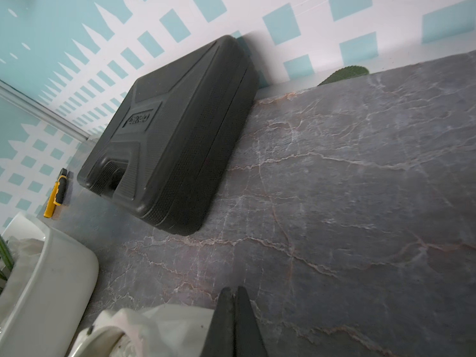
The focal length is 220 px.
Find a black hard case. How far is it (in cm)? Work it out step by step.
Location: (154, 166)
Edges: (131, 213), (231, 36)
Size in pixels = √((231 − 131)² + (213 − 36)²) = 203 px
Physical size ≈ 18.0 cm
Depth = focal length × physical size / size in pixels = 220 × 18.0 / 203 = 19.5 cm
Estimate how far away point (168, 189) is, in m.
0.174
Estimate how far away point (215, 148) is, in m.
0.205
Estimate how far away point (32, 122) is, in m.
0.713
